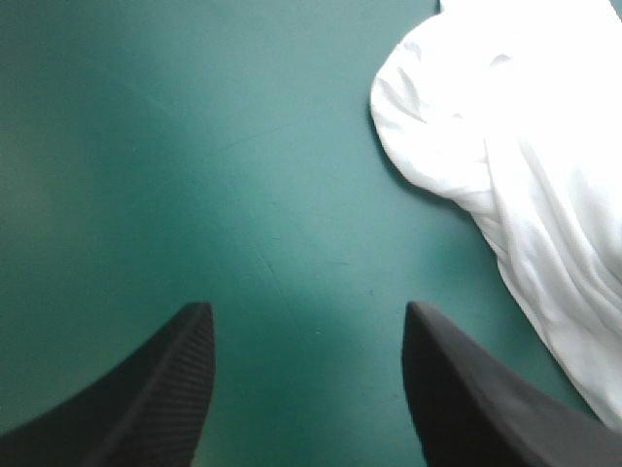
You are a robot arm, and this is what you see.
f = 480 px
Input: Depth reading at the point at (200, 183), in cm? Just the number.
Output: 31.4
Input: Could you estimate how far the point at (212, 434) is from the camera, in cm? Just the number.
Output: 28.5
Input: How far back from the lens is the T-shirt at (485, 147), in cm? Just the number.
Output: 31.1
